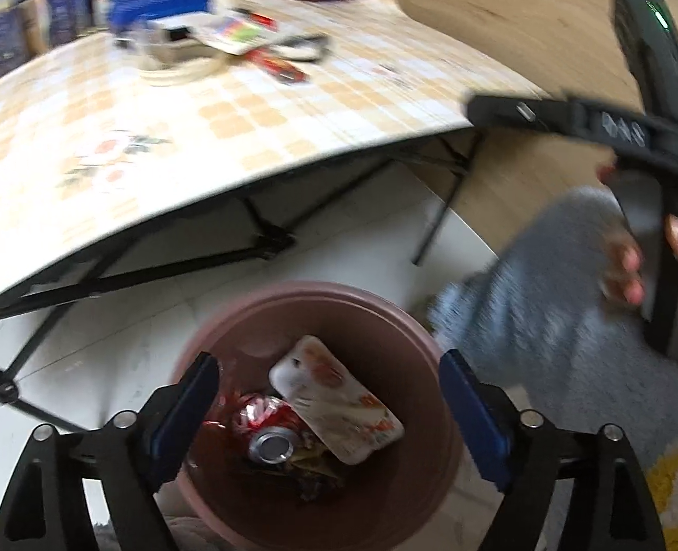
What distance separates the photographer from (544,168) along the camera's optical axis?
0.651 metres

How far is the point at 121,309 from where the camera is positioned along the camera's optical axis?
586 millimetres

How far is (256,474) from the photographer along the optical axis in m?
0.356

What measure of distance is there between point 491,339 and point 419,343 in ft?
0.297

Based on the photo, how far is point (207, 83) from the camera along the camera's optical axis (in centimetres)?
21.7

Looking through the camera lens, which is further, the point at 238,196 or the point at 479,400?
the point at 238,196

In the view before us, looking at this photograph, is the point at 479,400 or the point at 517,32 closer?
the point at 479,400

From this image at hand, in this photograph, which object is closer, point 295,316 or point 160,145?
point 160,145

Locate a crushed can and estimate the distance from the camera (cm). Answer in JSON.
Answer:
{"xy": [268, 434], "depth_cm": 37.9}

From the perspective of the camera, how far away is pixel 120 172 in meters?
0.145

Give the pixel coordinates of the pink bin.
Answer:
(381,520)

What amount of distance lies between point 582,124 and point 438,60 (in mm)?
386

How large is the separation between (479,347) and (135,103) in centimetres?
41.9

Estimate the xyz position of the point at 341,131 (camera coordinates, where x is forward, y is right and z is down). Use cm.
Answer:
(19.9, 0.2, -9.5)

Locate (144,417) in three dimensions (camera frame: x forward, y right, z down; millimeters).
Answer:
(69, -52, 39)

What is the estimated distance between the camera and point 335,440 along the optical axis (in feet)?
1.239

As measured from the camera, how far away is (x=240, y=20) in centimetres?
25.3

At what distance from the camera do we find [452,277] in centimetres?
81.4

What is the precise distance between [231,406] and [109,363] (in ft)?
1.136
